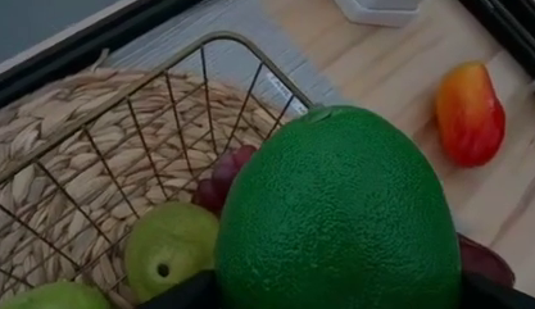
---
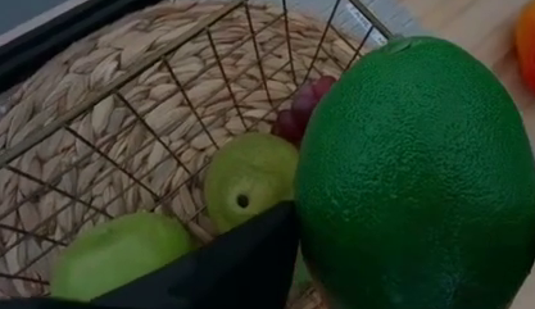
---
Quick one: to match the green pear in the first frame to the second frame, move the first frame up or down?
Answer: up
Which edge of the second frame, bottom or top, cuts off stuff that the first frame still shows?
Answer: top
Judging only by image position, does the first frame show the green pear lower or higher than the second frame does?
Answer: lower
